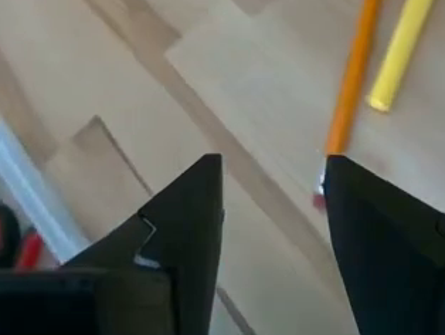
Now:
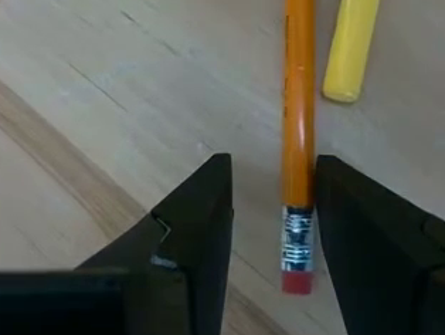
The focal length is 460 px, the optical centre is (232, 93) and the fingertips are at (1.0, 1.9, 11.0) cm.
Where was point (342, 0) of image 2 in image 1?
[389, 47]
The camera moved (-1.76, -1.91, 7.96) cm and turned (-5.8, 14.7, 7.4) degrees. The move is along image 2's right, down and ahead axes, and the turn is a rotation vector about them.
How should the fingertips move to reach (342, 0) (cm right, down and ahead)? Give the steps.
Same point in image 1: (389, 47)
Lens distortion: small
Corrected for the turn = (389, 47) rotated by (5.8, -14.7, -7.4) degrees = (257, -9)
Parallax in x = 257 − 342 = -85 px
Pixels from centre = 257 − 232 = 25 px
Depth = (focal length × move right − pixels from centre × move ahead) ÷ parallax = (460 × (-1.76) − 25 × 7.96) ÷ (-85) = (-809.6 − 199) ÷ (-85) = -1008.6 ÷ (-85) = 11.9 cm
Right of the camera = (x − centre x) × depth ÷ focal length = (342 − 232) × 11.9 ÷ 460 = 2.8 cm
Down from the camera = (y − centre y) × depth ÷ focal length = (0 − 93) × 11.9 ÷ 460 = -2.4 cm
From the fingertips = (right, down, depth) − fingertips = (2.8, -2.4, 11.9) − (1.0, 1.9, 11.0) = (1.8, -4.3, 0.9) cm
Between the fingers? no
